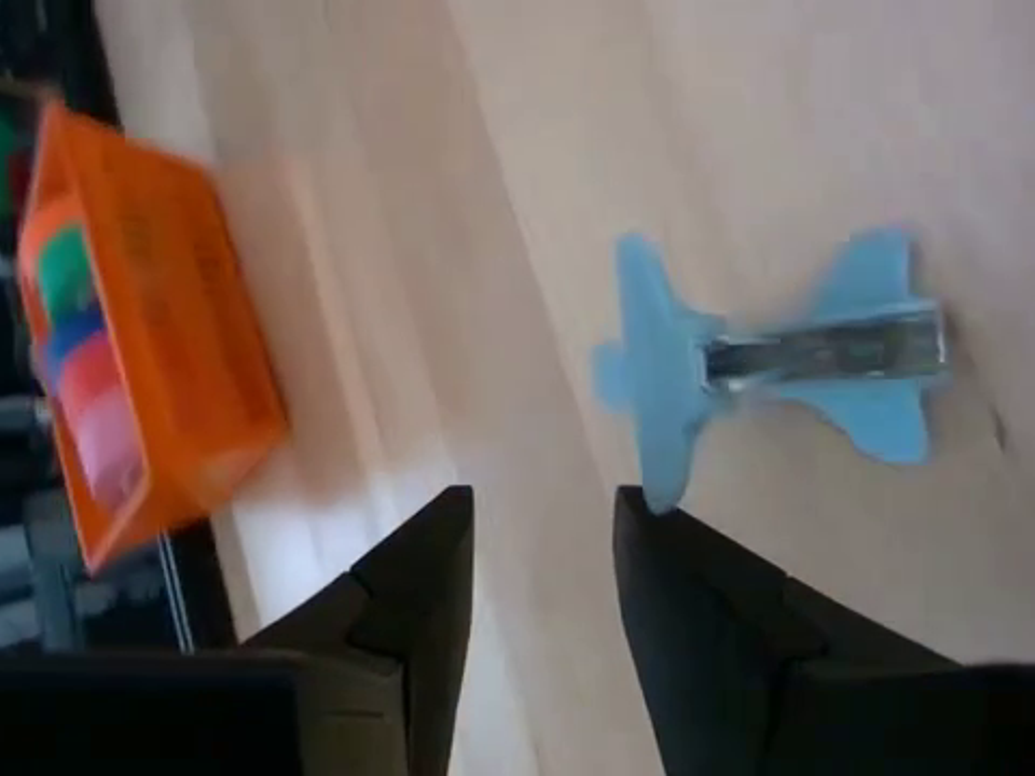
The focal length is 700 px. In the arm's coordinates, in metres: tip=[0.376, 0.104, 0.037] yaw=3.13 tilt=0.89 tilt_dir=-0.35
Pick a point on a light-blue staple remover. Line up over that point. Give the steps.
Light-blue staple remover: at (773, 369)
Where the gripper would land: (698, 478)
Error right in the picture ≈ 0.020 m
Error up in the picture ≈ 0.023 m
Picture right, in the arm's axes = (cos(yaw), sin(yaw)) = (cos(3.13), sin(3.13)) = (-1.000, 0.012)
Picture up, in the arm's axes = (-sin(yaw), cos(yaw)) = (-0.012, -1.000)
Move = error right · picture right + error up · picture up = 0.020 · (-1.000, 0.012) + 0.023 · (-0.012, -1.000) = (-0.020, -0.023) m
Target = tip + move = (0.376, 0.104) + (-0.020, -0.023) = (0.356, 0.081) m
Distance to move = √((-0.020)² + (-0.023)²) = 0.030 m
Already lined up (within 0.02 m)? 0.030 ≥ 0.02, so no
